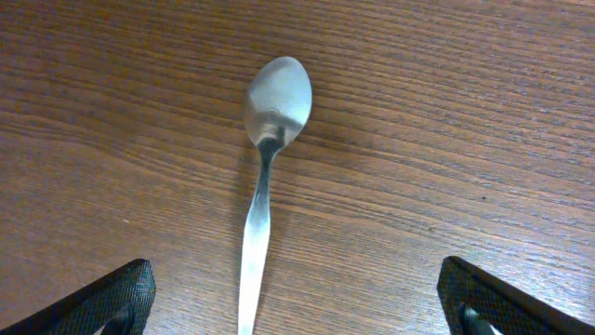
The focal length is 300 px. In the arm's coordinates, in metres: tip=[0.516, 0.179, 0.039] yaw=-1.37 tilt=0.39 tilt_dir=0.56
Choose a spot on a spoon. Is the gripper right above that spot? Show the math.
Spoon: pixel (277, 103)
Going straight down, the gripper lands at: (310, 232)
Offset right in the image ≈ -0.013 m
Offset up in the image ≈ 0.057 m
Image right, in the arm's axes = (cos(yaw), sin(yaw)) = (cos(-1.37), sin(-1.37)) = (0.199, -0.980)
Image up, in the arm's axes = (-sin(yaw), cos(yaw)) = (0.980, 0.199)
Move = offset right × image right + offset up × image up = -0.013 × (0.199, -0.980) + 0.057 × (0.980, 0.199) = (0.053, 0.024) m
Goal = tip + move = (0.516, 0.179) + (0.053, 0.024) = (0.569, 0.203) m
Distance to move = √(0.053² + 0.024²) = 0.058 m
Lined up (within 0.02 m)? 0.058 ≥ 0.02, so no
